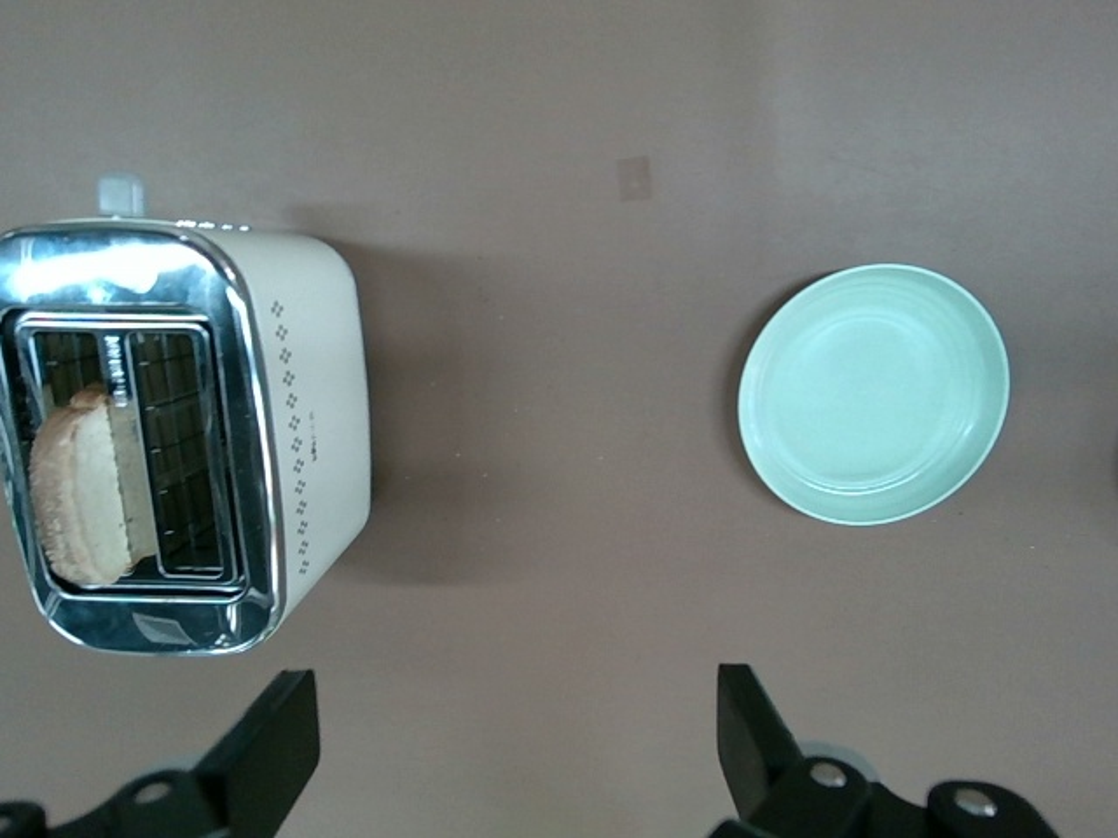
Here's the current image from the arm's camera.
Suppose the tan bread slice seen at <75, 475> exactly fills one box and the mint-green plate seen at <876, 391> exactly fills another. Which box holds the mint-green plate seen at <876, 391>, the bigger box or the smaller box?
The bigger box
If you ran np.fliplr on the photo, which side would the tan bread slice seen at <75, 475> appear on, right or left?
Right
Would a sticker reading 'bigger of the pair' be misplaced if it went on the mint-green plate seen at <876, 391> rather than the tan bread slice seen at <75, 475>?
No
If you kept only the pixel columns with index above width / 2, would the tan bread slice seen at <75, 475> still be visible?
No
